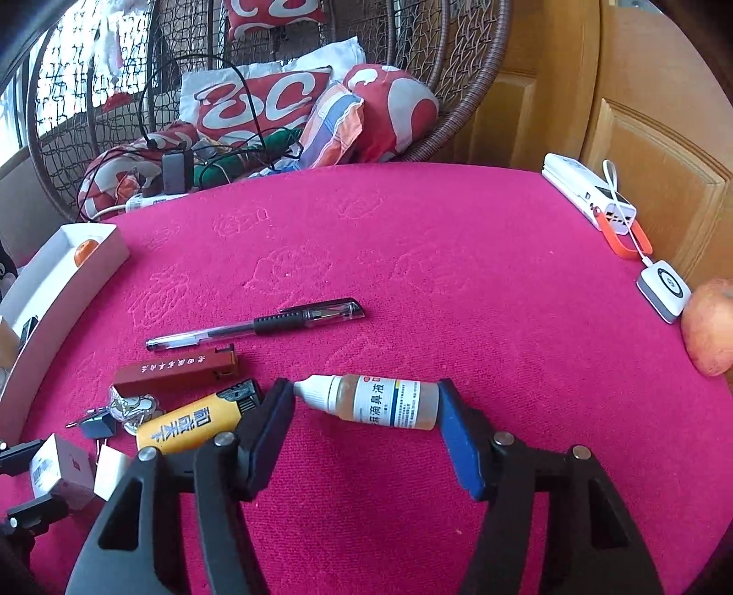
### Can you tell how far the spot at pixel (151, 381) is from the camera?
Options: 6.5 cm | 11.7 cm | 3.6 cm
11.7 cm

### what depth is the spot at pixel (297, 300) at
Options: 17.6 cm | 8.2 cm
17.6 cm

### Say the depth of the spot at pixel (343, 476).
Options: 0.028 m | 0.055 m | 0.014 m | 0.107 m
0.107 m

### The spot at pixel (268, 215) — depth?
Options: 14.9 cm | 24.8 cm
24.8 cm

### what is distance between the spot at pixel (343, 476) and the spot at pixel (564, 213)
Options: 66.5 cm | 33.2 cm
33.2 cm

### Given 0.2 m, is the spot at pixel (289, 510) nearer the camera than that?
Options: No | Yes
Yes

